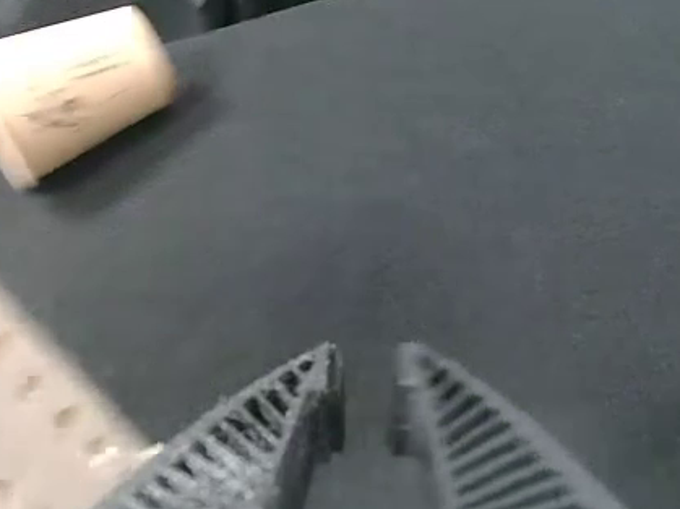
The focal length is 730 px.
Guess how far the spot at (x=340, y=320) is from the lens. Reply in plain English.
The spot at (x=340, y=320) appears at a camera distance of 26.0 cm.
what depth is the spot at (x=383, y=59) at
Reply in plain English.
The distance from the camera to the spot at (x=383, y=59) is 34.2 cm.
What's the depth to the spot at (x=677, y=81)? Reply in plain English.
From where the picture was taken, the spot at (x=677, y=81) is about 27.9 cm away.
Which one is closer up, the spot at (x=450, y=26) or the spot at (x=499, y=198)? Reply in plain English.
From the camera's viewpoint, the closer of the spot at (x=450, y=26) and the spot at (x=499, y=198) is the spot at (x=499, y=198).
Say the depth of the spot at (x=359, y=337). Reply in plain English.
The camera sees the spot at (x=359, y=337) at a depth of 25.3 cm.
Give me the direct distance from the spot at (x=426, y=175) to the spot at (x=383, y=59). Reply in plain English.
A straight line from the spot at (x=426, y=175) to the spot at (x=383, y=59) would be 8.1 cm long.
